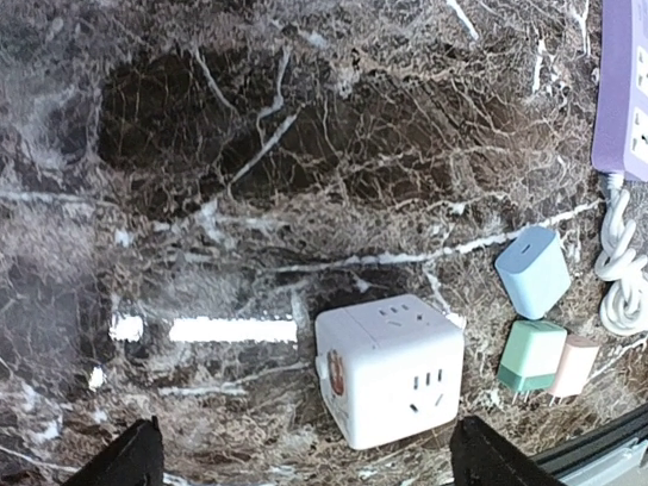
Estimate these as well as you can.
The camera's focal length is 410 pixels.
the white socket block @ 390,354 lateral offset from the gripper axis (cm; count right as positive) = +3.4
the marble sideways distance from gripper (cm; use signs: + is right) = -4.2
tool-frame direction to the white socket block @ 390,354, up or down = down
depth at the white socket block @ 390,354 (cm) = 16.3
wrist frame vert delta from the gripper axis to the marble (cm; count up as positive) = +5.4
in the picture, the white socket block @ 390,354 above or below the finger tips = above
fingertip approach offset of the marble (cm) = 12.4
